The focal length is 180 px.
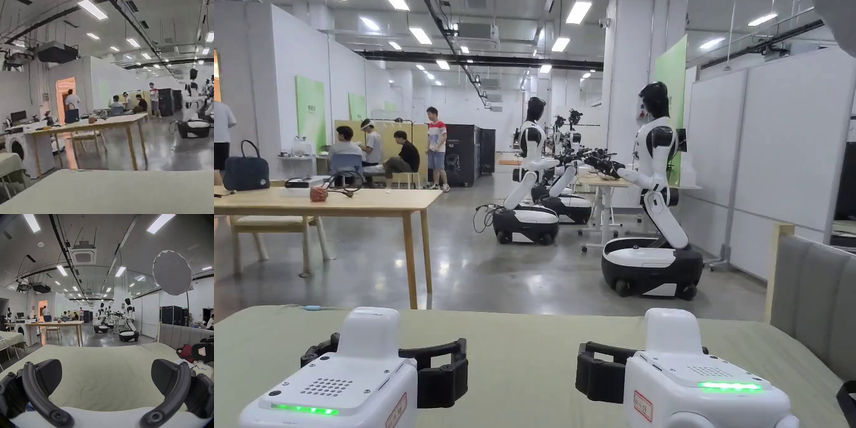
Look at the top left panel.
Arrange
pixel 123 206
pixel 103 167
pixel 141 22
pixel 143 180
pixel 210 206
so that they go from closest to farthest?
1. pixel 210 206
2. pixel 123 206
3. pixel 143 180
4. pixel 103 167
5. pixel 141 22

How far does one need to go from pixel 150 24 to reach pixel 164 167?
7884 millimetres

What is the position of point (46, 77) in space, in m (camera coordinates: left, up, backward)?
(2.849, 1.399, -8.328)

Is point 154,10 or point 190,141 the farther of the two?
point 154,10

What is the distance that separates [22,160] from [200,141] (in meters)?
3.311

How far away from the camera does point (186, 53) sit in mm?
8273

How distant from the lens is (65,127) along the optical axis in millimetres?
2294

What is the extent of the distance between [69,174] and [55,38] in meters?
7.973

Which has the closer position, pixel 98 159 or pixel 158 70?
pixel 98 159

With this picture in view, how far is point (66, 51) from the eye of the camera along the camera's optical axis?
712.4cm

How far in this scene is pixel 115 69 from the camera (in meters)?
8.723

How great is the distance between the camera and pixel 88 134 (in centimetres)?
342.9

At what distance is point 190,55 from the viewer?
26.826ft

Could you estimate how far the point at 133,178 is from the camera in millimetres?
1089

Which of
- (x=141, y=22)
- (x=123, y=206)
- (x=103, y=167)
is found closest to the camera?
(x=123, y=206)

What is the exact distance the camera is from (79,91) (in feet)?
25.694

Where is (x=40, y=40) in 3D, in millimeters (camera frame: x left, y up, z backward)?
(3152, 2970, -7731)

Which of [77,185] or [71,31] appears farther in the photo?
[71,31]

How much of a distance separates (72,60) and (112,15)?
249.2cm

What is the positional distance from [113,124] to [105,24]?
703.5cm

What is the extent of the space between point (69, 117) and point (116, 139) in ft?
7.464

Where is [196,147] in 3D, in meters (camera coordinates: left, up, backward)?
(-1.594, -0.721, -2.903)

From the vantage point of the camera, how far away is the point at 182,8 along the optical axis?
6.577 meters
